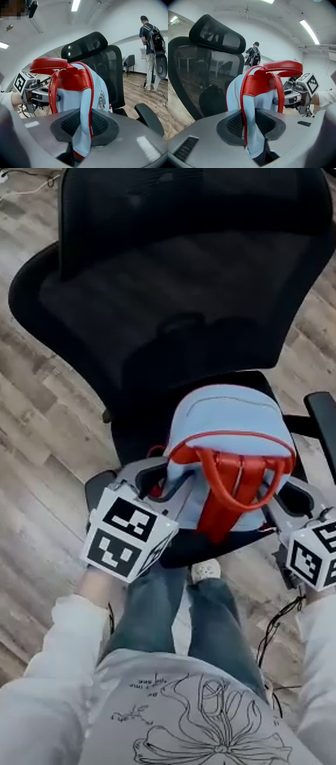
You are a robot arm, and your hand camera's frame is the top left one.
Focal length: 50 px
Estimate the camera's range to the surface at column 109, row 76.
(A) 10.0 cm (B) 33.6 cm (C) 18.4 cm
(B) 33.6 cm
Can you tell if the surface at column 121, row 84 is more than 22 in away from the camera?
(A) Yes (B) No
(B) No
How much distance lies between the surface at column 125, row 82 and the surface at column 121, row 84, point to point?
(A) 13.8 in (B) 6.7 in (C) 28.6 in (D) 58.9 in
(D) 58.9 in
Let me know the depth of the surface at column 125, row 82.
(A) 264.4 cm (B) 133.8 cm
(B) 133.8 cm
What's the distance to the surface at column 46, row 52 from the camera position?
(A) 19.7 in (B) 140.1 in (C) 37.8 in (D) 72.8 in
(D) 72.8 in
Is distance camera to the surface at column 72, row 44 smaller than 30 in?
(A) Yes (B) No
(A) Yes
